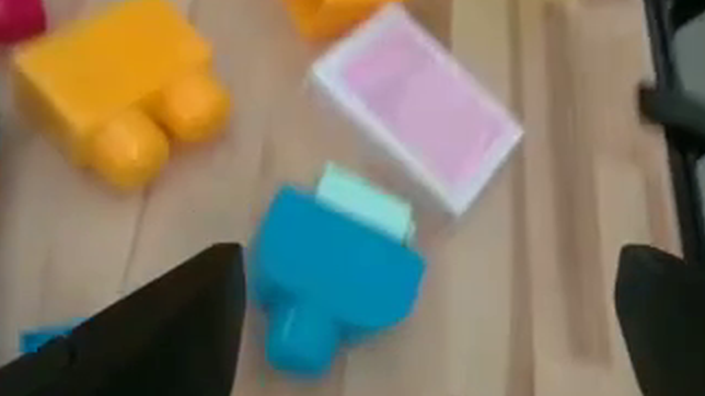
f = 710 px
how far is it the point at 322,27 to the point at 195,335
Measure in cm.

26.3 cm.

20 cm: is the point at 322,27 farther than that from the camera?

Yes.

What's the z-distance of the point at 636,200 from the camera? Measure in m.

0.378 m.

